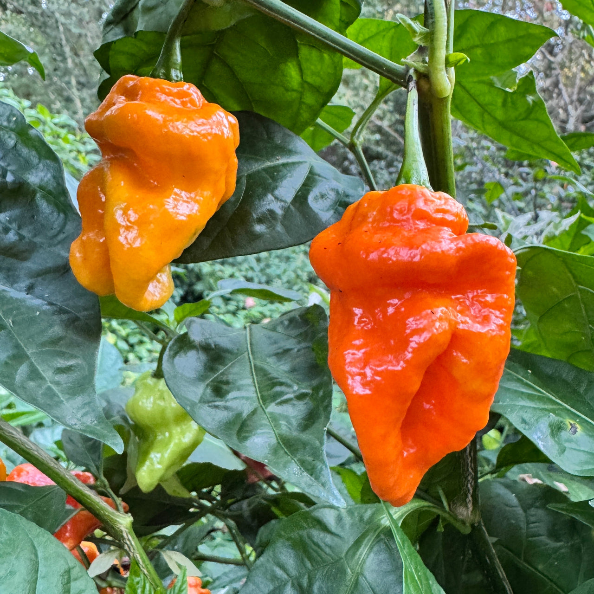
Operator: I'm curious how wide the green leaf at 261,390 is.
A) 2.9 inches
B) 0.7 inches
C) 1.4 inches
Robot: C
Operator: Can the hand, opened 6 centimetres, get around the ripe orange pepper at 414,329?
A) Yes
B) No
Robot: A
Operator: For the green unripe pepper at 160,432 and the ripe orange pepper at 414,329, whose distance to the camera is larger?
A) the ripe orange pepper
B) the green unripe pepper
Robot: B
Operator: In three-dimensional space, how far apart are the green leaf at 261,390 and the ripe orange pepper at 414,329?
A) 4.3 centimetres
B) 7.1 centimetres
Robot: A
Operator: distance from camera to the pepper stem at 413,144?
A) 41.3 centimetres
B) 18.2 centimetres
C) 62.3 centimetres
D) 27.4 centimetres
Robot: B
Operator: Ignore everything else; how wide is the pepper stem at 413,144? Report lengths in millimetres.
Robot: 3 millimetres
